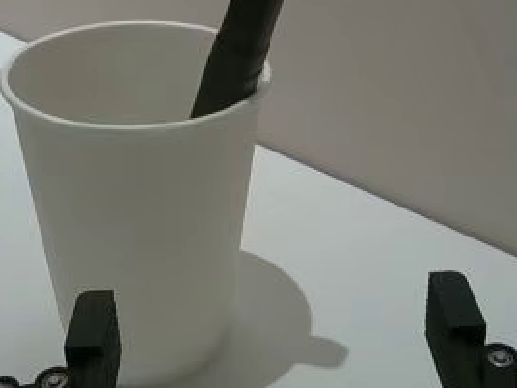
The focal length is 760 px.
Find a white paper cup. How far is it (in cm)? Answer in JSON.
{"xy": [137, 197], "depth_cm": 22.6}
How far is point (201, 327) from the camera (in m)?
0.27
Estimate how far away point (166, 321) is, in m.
0.26
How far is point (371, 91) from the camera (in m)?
0.37
